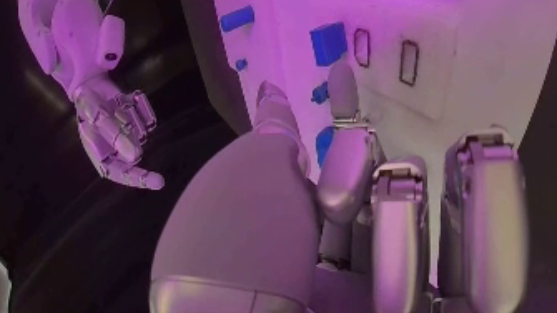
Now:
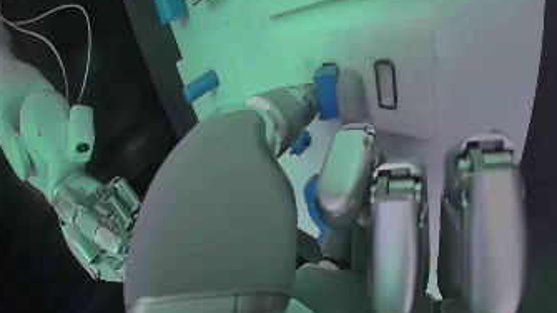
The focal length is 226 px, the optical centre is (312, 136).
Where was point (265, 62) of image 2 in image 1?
[303, 12]
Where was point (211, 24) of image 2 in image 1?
out of view
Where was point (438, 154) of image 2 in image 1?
[443, 135]
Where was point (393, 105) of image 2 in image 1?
[411, 82]
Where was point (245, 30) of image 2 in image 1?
out of view
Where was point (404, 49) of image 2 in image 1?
[431, 37]
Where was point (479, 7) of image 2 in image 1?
[500, 24]
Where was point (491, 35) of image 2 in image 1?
[505, 51]
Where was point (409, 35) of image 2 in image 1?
[437, 27]
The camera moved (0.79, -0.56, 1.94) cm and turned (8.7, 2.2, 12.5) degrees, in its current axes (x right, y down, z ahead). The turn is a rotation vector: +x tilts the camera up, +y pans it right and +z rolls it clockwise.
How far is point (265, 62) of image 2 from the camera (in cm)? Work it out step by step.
In image 1: (303, 12)
Lens distortion: too large to triangulate
Depth ≈ 18.3 cm
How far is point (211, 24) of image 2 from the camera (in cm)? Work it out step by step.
In image 1: out of view, so can't triangulate
Depth ≈ 20.7 cm
